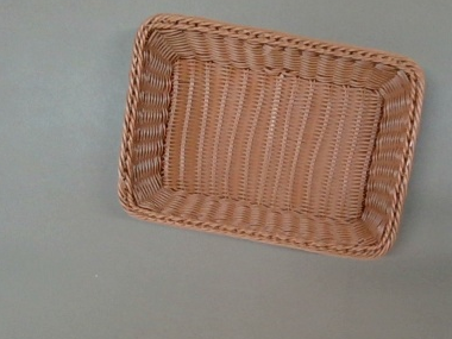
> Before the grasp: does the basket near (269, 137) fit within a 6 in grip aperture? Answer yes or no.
No.
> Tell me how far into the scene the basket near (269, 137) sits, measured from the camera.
About 23.8 in.
